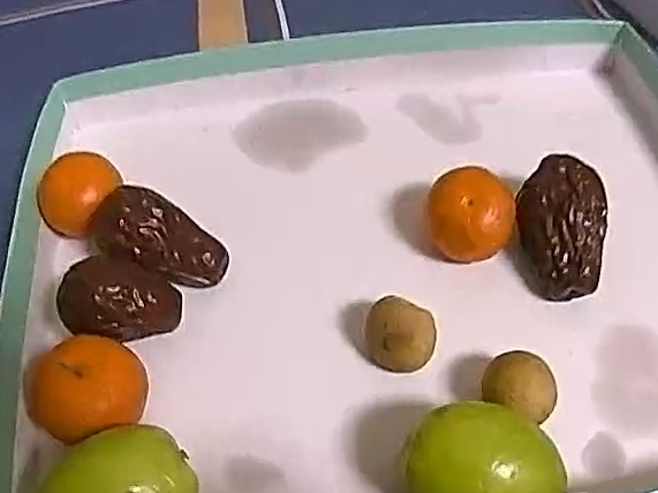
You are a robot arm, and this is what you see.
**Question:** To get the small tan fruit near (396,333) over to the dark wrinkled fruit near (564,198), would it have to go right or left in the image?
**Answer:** right

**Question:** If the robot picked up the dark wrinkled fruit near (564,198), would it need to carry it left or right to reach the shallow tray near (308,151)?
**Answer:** left

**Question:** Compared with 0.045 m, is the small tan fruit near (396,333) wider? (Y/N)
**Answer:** N

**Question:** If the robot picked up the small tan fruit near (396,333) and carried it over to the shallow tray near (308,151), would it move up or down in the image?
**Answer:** up

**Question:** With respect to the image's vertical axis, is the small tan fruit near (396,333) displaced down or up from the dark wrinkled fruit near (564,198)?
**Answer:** down

